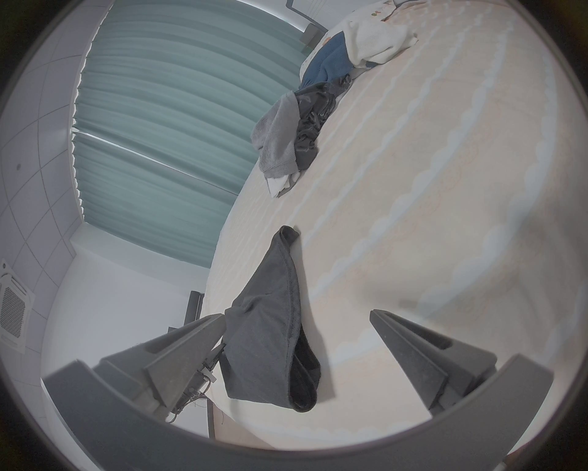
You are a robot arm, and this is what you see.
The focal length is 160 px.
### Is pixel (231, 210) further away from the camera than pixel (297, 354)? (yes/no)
yes

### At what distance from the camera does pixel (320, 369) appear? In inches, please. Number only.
5.1

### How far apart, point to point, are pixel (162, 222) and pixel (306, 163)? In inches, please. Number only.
92.3

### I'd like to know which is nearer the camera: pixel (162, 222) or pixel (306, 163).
pixel (306, 163)

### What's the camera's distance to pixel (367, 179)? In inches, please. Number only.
6.6

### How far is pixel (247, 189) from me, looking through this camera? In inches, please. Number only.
40.0

